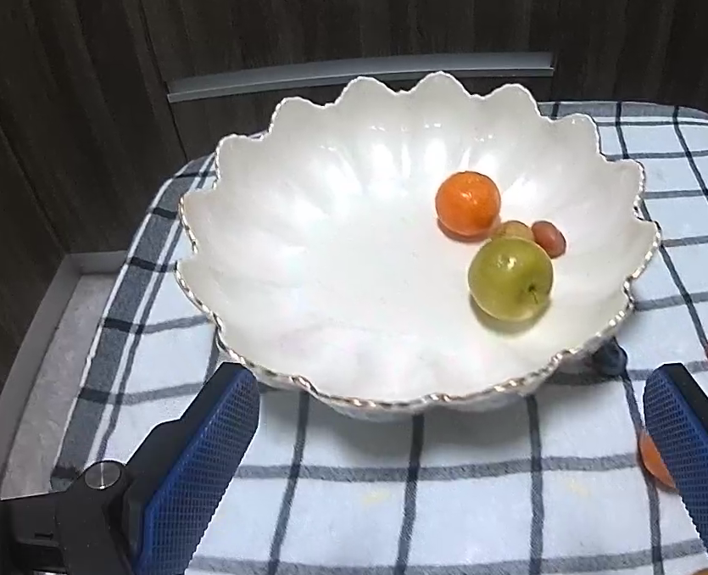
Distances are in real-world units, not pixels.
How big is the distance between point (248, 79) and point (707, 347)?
0.674 meters

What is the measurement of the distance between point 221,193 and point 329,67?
0.436 m

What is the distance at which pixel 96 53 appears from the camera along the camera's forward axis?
2.226 ft

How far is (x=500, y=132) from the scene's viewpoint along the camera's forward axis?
14.54 inches

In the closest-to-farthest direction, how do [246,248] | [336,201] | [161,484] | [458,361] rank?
[161,484] < [458,361] < [246,248] < [336,201]

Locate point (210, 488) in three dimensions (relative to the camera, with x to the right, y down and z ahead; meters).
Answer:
(-0.029, 0.039, 0.094)

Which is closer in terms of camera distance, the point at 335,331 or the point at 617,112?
the point at 335,331

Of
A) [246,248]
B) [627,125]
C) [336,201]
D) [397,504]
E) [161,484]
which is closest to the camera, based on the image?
[161,484]

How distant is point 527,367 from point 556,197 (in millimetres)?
143

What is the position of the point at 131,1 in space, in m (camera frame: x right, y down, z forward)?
(-0.338, -0.388, 0.618)

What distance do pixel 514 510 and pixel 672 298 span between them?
176mm

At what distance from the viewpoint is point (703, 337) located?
26.6 centimetres

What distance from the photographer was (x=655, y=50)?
1.991 ft

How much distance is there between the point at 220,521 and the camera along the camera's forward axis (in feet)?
0.796

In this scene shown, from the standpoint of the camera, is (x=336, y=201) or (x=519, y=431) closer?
(x=519, y=431)

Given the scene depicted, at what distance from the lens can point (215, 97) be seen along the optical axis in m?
0.735

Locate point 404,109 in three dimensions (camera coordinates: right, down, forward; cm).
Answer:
(3.7, -13.8, 38.8)

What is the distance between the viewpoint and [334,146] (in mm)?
389

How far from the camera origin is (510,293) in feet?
0.882

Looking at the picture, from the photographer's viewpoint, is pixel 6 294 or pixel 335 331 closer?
pixel 335 331

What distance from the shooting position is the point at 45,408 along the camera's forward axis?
0.875 meters

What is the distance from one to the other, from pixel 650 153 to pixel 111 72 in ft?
2.462

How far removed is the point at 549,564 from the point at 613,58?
0.686 meters
